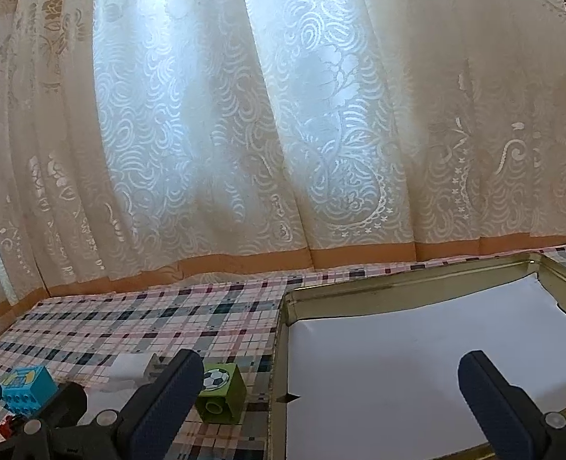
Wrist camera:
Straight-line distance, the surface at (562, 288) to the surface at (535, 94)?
0.269 m
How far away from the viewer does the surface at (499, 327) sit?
0.230 m
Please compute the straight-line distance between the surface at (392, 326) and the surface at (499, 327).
0.109 m
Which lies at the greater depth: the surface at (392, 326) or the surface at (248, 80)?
the surface at (248, 80)
